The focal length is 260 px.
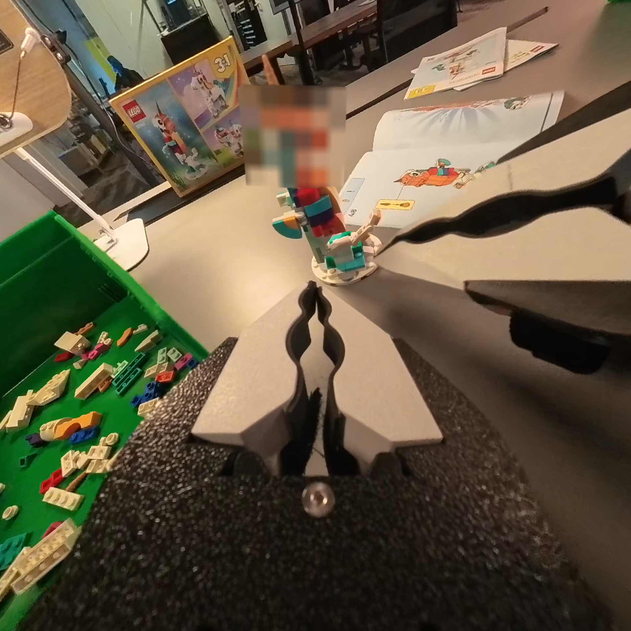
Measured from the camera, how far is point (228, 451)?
0.201ft

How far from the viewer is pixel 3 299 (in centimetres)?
24.8

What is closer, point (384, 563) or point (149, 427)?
point (384, 563)

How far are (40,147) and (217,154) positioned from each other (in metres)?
5.306

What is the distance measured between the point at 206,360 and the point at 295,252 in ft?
0.643

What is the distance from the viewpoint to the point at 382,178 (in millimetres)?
278

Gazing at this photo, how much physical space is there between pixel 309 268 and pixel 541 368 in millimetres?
178

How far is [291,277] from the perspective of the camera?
0.245 meters

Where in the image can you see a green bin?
(102,273)

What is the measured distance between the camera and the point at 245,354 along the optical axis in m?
0.089

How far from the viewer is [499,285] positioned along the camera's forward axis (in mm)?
89

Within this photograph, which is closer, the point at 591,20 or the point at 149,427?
the point at 149,427

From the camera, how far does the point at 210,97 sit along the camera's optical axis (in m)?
0.393

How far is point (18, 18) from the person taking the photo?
0.259 metres

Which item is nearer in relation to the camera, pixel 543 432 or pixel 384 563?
pixel 384 563

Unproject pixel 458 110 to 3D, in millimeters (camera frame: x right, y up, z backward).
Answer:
(151, 216, -280)

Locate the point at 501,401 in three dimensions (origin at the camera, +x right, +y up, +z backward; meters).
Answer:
(0.095, -0.044, -0.136)

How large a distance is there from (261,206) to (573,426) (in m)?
0.354
